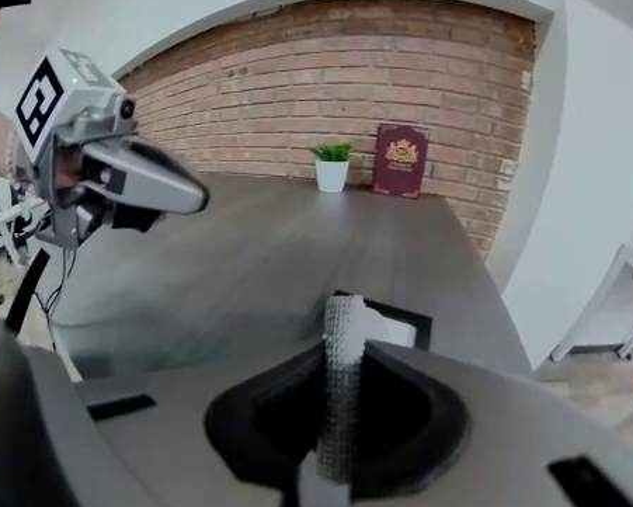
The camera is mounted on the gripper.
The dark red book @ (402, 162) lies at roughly 57.6 centimetres from the camera.
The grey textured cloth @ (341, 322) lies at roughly 9.4 centimetres from the camera.
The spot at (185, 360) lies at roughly 18.0 centimetres from the camera.
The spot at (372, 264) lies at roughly 31.2 centimetres from the camera.
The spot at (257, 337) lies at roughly 20.7 centimetres from the camera.
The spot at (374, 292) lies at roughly 26.0 centimetres from the camera.
